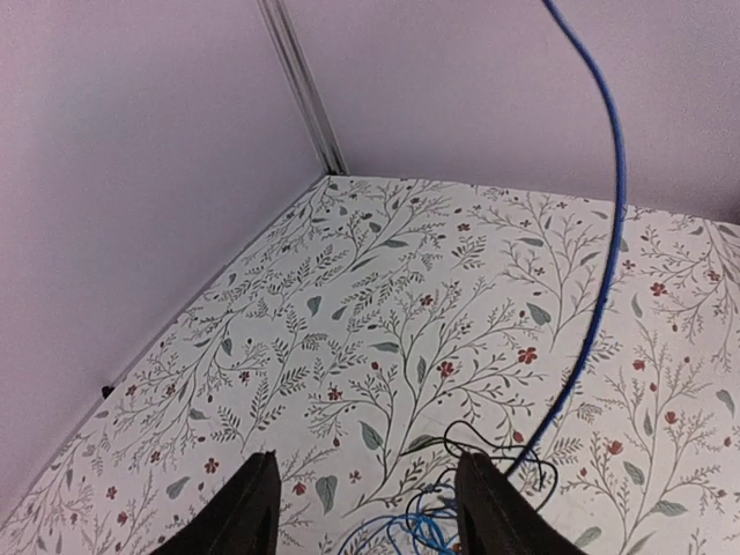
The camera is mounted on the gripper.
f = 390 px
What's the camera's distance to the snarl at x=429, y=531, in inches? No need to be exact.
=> 9 in
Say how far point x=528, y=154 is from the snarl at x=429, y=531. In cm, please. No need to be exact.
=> 50 cm
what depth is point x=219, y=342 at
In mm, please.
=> 459 mm
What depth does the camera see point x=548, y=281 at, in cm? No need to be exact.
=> 38 cm
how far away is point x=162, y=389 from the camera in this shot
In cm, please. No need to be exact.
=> 42 cm
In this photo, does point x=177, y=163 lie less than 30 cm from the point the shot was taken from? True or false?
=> false
